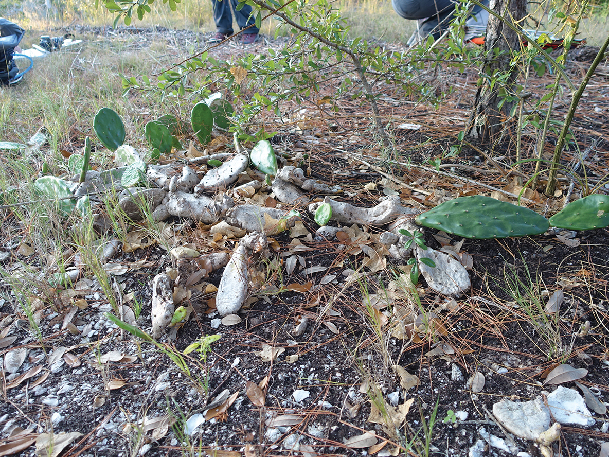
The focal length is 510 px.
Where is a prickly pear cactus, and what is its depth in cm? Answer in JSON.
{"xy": [484, 219], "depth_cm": 78.3}
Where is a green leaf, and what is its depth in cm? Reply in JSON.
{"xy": [129, 328], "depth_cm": 63.9}
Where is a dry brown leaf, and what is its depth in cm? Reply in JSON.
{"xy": [390, 416], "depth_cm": 59.0}
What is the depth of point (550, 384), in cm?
62.6
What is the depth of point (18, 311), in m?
0.76
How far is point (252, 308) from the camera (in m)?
0.75
